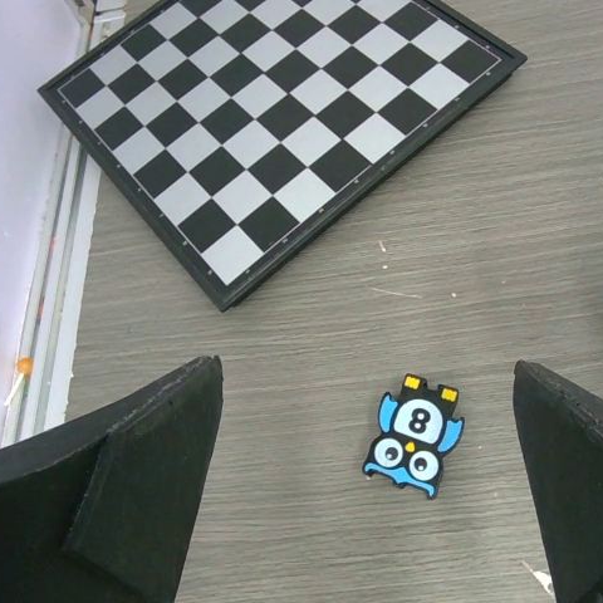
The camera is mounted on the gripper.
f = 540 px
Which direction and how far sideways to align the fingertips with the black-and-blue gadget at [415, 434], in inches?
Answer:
right 1.1
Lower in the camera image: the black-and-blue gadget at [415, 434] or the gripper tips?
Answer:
the black-and-blue gadget at [415, 434]
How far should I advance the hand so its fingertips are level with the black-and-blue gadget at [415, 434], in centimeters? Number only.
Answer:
7.3
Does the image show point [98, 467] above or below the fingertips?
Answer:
below
